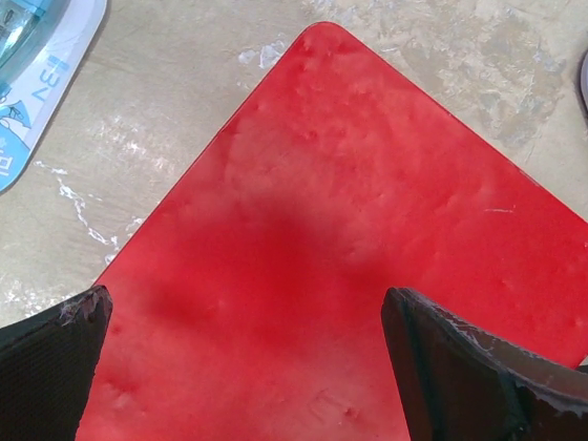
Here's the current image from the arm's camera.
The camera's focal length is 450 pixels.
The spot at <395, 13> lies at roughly 30 cm from the camera.
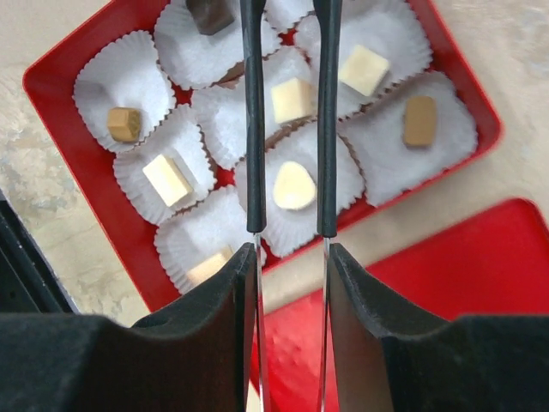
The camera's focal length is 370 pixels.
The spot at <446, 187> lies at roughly 26 cm from the camera.
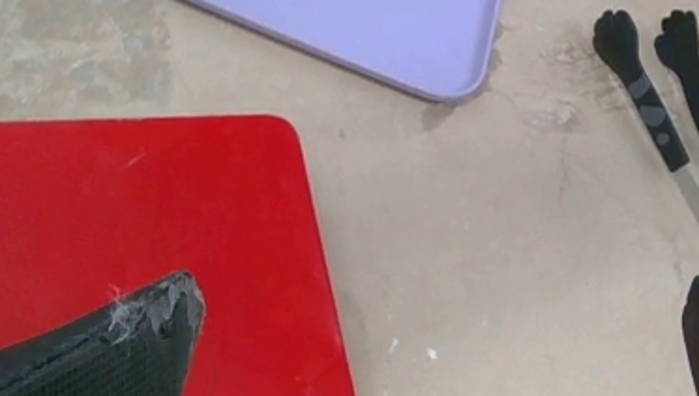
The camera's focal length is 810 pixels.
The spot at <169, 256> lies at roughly 35 cm from the camera.
